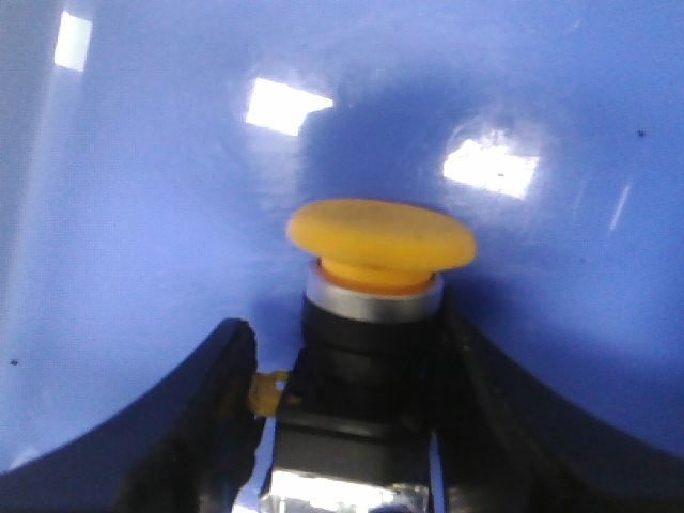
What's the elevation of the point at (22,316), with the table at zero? Around 0 millimetres.
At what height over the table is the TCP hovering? Around 16 millimetres.
